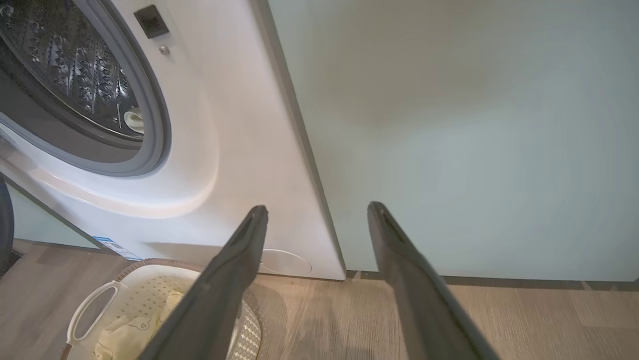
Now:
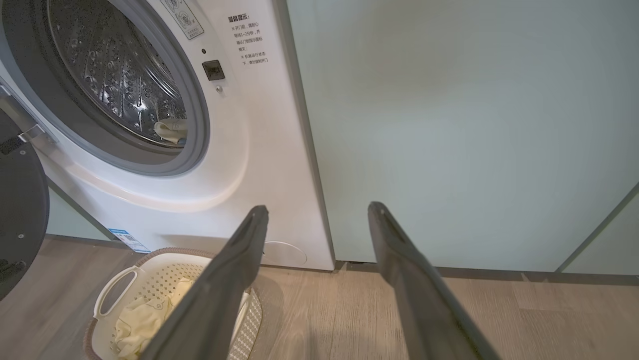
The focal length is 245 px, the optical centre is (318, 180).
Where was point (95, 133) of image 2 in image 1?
[52, 129]
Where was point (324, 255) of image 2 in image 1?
[332, 263]
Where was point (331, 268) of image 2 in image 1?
[342, 277]
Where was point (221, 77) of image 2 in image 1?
[164, 31]
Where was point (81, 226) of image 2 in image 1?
[67, 234]
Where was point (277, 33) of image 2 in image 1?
out of view
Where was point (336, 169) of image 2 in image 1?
[338, 157]
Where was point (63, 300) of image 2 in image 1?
[56, 313]
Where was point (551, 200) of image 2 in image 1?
out of view
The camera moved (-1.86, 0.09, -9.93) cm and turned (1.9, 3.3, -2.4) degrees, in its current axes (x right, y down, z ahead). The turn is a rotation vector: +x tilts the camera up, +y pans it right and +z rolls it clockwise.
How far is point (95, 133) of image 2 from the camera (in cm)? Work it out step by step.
Match in image 1: (52, 129)
Lens distortion: too large to triangulate
Estimated depth ≈ 43.6 cm
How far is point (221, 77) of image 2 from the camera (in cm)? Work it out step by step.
Match in image 1: (164, 31)
Lens distortion: too large to triangulate
Estimated depth ≈ 29.3 cm
